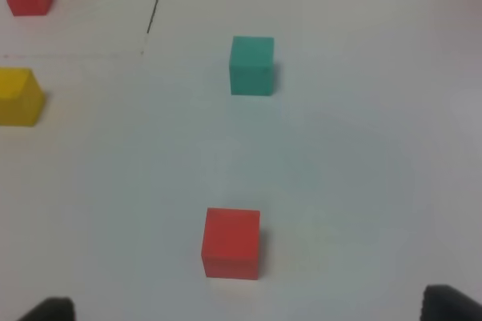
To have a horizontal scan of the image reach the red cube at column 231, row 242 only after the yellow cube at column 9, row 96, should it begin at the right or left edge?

Left.

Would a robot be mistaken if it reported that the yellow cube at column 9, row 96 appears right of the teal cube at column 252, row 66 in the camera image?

Yes.

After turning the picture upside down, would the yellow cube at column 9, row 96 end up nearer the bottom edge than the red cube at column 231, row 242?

Yes.

